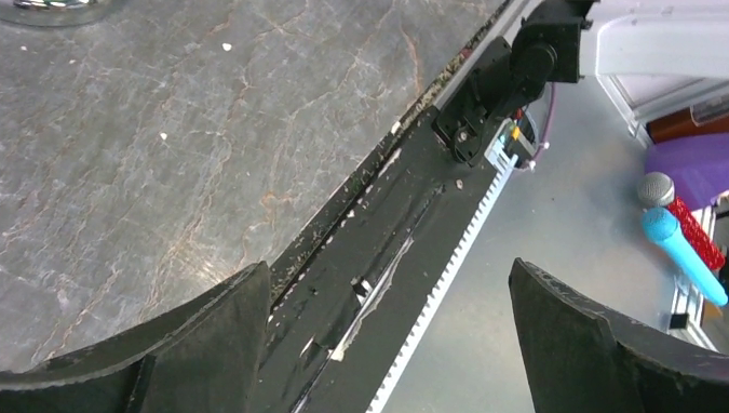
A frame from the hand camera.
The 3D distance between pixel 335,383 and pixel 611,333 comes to 32.0 centimetres.
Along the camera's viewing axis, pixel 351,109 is 45.3 centimetres out.
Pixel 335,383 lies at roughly 37.5 centimetres from the camera.
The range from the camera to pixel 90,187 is 32.2 centimetres.
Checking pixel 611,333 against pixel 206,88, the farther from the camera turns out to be pixel 206,88.
